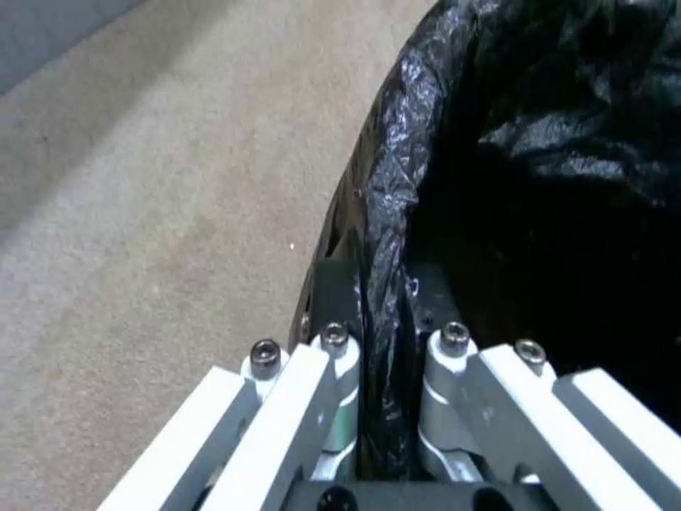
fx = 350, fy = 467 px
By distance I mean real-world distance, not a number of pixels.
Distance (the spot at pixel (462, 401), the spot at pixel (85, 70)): 52.3 cm
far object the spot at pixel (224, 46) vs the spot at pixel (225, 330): the spot at pixel (224, 46)
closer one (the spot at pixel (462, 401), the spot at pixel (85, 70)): the spot at pixel (462, 401)
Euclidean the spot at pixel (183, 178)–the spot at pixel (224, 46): 18.0 cm
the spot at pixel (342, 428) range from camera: 9.3 cm
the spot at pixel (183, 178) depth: 40.8 cm
